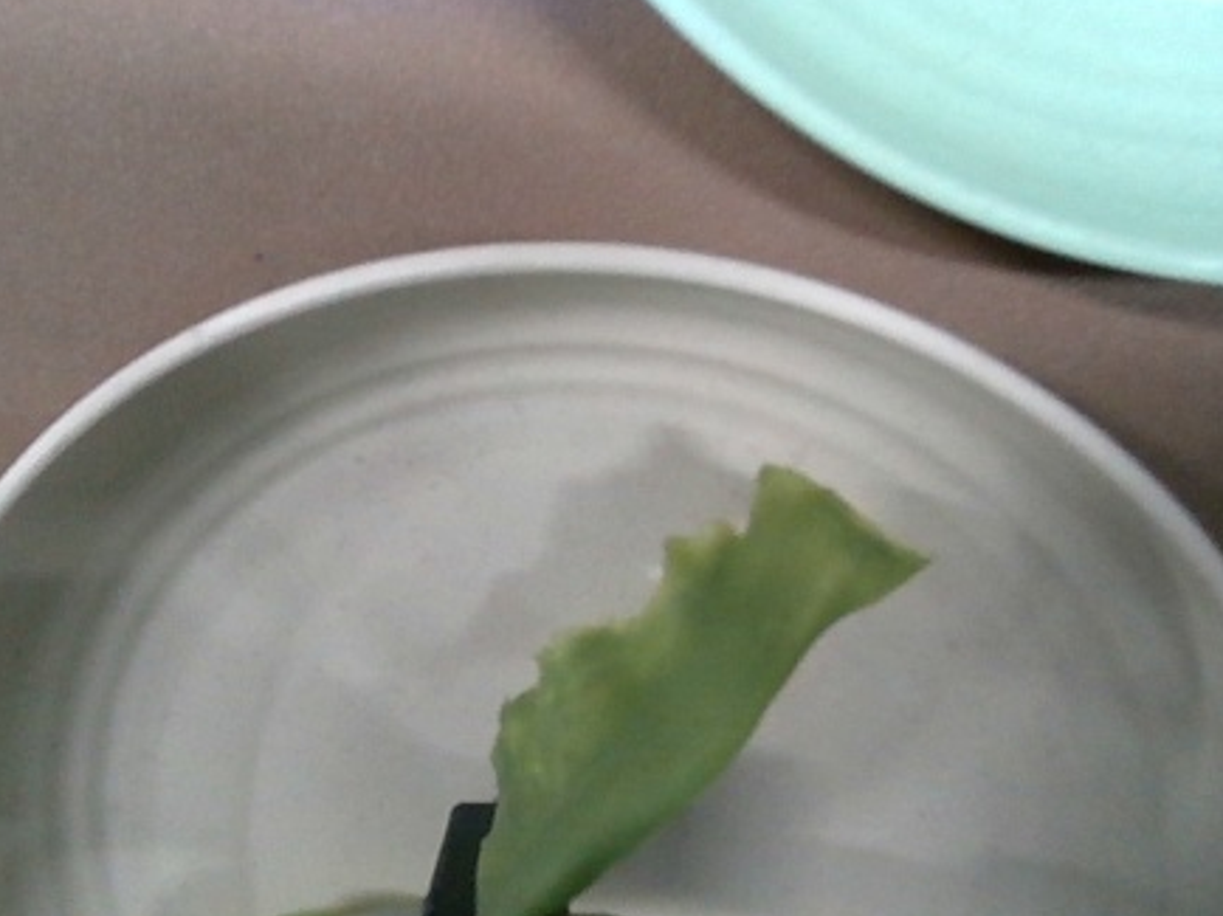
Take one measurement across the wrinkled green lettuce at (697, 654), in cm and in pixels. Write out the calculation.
Actual size ≈ 6.4 cm
Opposite edges: (482, 848), (857, 511)
Size in the image = sqrt((857 - 482)^2 + (848 - 511)^2) = 504 px
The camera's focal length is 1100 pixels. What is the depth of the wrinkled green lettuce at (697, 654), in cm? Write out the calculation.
Depth = focal length * actual size / size in the image = 1100 * 6.4 / 504 = 14.0 cm
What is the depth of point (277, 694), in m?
0.160
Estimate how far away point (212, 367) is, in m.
0.129
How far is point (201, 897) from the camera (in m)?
0.170
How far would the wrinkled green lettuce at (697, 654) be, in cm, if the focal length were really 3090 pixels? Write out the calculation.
Depth = focal length * actual size / size in the image = 3090 * 6.4 / 504 = 39.2 cm
